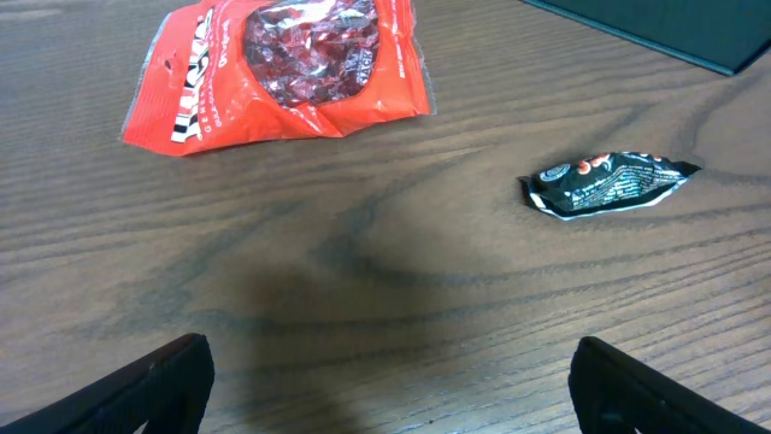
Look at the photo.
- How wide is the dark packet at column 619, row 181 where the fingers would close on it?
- approx. 0.030 meters
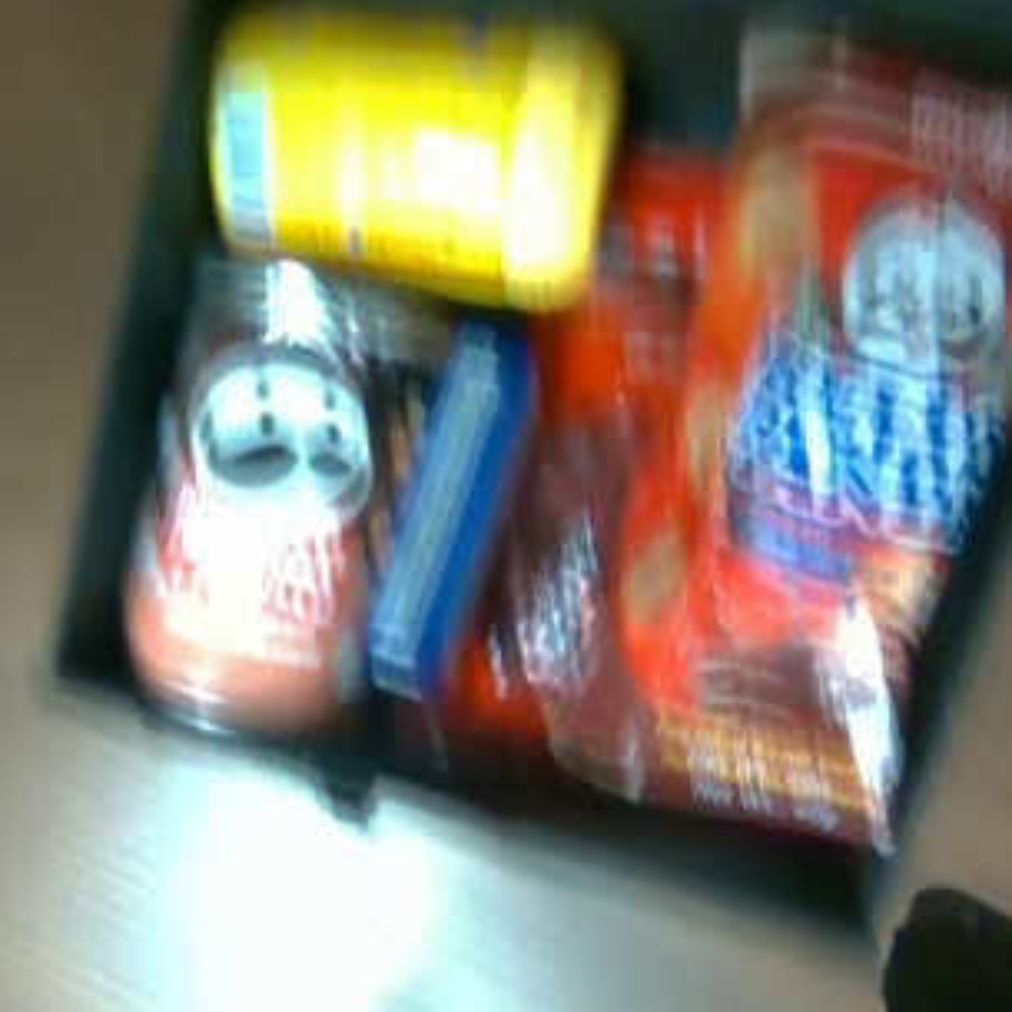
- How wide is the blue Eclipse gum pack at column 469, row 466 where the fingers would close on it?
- approx. 0.023 meters
